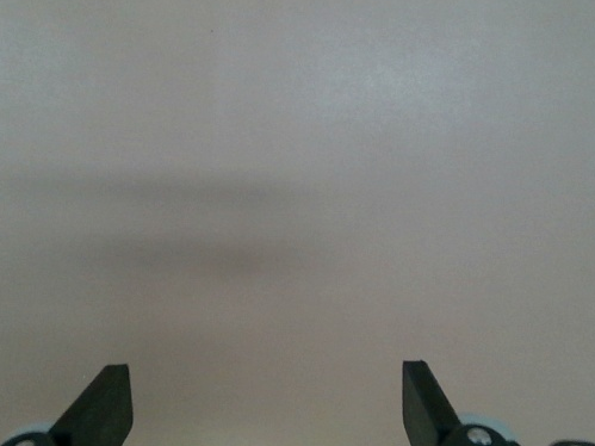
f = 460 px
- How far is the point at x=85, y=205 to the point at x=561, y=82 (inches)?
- Roughly 25.8 inches in a straight line.
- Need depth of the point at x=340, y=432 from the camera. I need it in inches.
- Somewhere near 27.4 inches.
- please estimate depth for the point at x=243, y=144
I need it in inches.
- 24.2 inches or so.
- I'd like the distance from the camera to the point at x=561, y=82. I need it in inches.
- Maybe 22.9 inches.
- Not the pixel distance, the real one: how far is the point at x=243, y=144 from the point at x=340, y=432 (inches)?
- It's about 17.5 inches.
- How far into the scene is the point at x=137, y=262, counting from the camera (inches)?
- About 25.7 inches.
